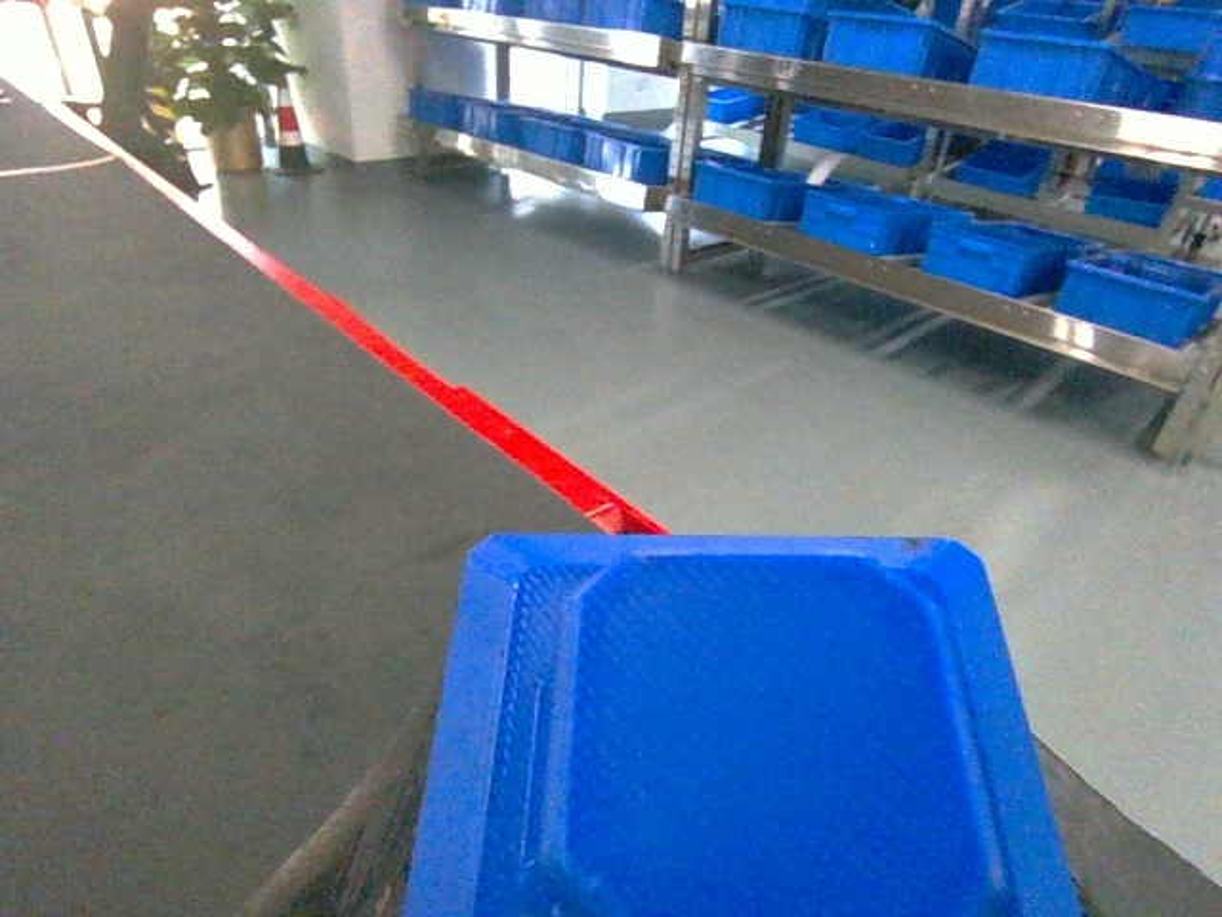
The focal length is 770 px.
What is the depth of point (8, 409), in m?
0.619
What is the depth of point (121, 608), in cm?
44.0
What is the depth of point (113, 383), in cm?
66.9
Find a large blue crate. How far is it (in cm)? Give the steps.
Pixel: (711, 726)
Endpoints: (436, 725), (1028, 725)
Size in pixels = 1028 - 436 = 592 px
Actual size ≈ 5.0 cm
Distance from the camera = focal length * actual size / size in pixels = 770 * 5.0 / 592 = 6.5 cm
